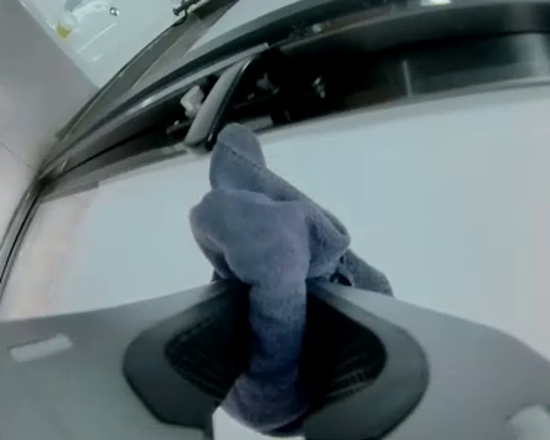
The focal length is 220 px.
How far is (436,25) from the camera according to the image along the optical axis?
11.8 centimetres

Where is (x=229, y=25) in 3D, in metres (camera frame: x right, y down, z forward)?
(-0.183, -0.731, 0.633)

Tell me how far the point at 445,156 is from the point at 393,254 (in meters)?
0.072

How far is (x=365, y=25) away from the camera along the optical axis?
138mm

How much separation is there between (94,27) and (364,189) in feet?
4.486

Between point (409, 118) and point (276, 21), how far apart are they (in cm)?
18.0

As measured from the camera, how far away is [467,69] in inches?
4.56

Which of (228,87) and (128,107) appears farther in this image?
(128,107)

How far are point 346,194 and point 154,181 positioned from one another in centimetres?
22.7

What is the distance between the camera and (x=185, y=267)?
174 mm

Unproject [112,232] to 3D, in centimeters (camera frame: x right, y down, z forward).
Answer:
(-20.7, 2.4, 25.2)

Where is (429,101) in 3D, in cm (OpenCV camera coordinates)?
(11.8, -8.4, 13.0)

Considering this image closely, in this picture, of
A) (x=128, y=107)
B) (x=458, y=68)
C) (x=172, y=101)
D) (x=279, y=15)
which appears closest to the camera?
(x=458, y=68)

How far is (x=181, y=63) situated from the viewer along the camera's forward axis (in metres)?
0.254

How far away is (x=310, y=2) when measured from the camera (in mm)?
169

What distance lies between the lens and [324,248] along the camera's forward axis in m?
0.102

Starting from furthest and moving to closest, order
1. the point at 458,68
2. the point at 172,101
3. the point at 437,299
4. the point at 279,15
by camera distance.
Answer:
the point at 172,101
the point at 279,15
the point at 458,68
the point at 437,299

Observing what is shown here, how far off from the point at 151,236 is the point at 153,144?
0.157m

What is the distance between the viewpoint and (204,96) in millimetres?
214

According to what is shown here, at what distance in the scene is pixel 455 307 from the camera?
0.087m

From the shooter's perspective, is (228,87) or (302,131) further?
(302,131)

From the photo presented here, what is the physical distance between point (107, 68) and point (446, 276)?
0.878 meters
